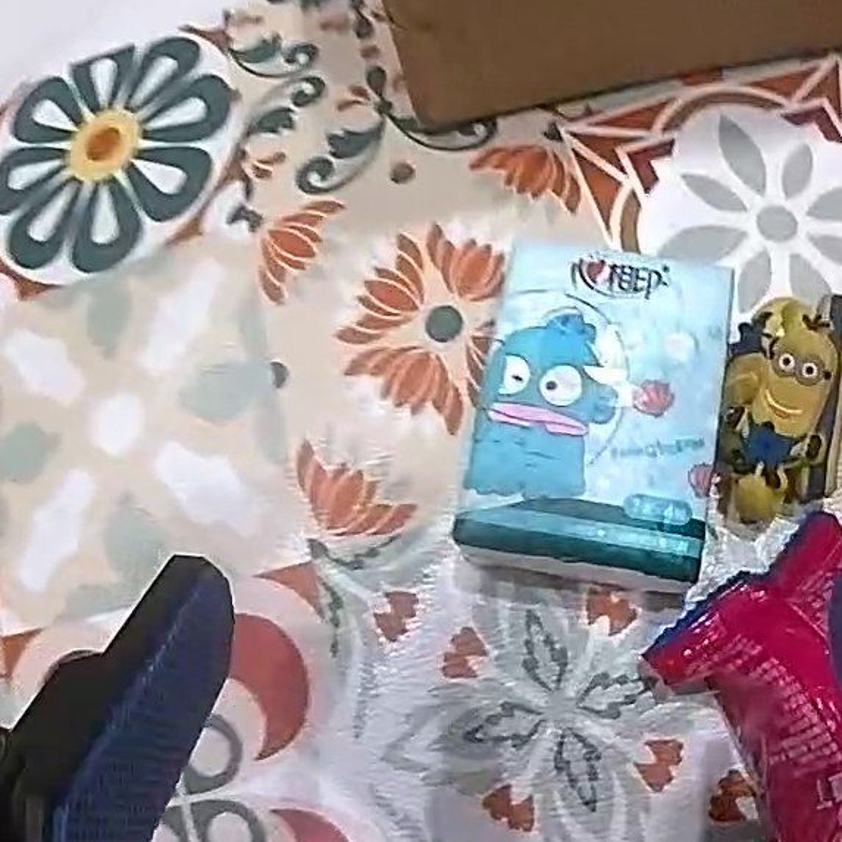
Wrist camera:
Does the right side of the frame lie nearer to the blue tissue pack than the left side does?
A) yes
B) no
A)
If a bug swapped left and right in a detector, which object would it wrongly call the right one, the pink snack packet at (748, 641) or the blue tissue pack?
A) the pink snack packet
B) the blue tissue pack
B)
